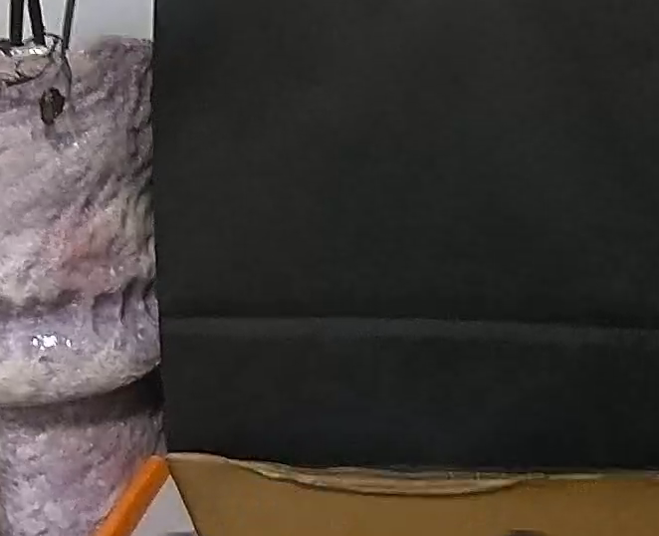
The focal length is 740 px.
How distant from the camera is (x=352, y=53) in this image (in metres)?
0.265

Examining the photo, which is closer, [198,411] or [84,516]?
[198,411]

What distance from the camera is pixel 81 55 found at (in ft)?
0.881

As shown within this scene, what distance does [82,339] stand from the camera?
291mm

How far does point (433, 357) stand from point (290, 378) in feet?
0.187

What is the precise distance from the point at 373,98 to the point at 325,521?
16.8cm

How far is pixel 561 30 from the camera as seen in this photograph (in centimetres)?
25.3

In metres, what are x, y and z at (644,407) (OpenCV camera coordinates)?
(0.127, 0.054, 0.276)

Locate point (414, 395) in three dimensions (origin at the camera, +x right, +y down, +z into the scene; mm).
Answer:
(33, 50, 287)

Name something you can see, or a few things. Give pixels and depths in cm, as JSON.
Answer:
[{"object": "open cardboard box", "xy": [459, 497], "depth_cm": 28.0}, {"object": "tall black paper bag", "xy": [479, 148], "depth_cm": 26.7}]

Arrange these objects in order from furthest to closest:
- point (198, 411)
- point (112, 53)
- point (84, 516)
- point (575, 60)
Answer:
point (84, 516) > point (198, 411) > point (112, 53) > point (575, 60)

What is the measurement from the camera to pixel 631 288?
26.9 centimetres

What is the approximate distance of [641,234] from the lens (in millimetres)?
263

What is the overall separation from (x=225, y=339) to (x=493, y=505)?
0.125 metres

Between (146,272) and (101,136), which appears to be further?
(146,272)

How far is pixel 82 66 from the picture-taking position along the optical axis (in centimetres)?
27.0

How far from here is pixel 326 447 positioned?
0.969 feet

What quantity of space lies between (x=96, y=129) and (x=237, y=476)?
150 mm
